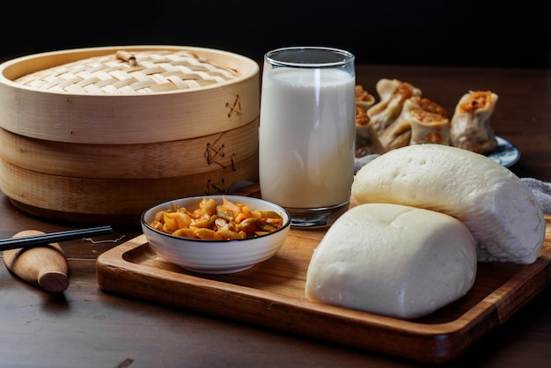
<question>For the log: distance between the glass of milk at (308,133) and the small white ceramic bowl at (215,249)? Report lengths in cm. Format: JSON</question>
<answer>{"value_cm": 14.3}</answer>
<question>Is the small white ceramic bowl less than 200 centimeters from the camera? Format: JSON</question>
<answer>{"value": true}</answer>
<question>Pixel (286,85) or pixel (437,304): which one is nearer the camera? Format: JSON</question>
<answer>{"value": "pixel (437,304)"}</answer>
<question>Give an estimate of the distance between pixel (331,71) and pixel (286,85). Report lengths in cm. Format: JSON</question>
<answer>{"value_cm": 3.5}</answer>
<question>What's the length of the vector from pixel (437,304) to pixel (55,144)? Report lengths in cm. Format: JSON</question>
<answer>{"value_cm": 33.5}</answer>
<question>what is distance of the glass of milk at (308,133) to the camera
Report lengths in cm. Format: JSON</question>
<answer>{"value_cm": 99.8}</answer>
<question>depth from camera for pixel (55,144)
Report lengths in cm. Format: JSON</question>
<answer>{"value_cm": 102.1}</answer>
